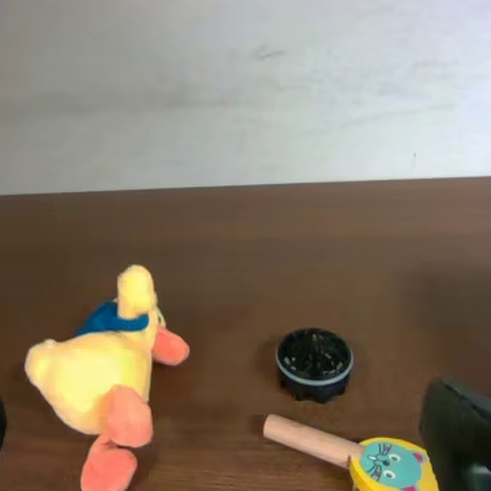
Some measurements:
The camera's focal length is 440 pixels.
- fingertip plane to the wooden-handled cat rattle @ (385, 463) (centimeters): 9.2
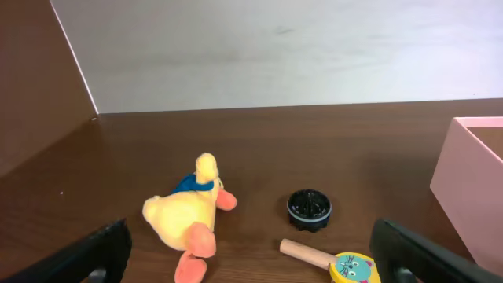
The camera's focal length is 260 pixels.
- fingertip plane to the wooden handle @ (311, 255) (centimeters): 11.1
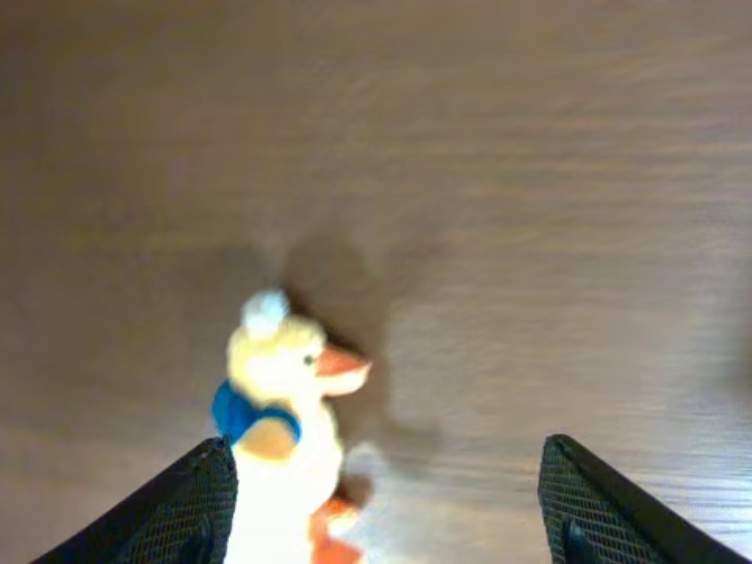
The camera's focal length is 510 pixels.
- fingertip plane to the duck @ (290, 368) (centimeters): 13.8
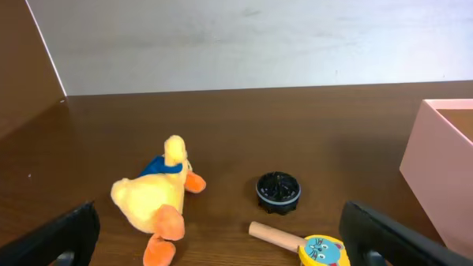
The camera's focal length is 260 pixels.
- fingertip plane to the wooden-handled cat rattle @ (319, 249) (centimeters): 9.2
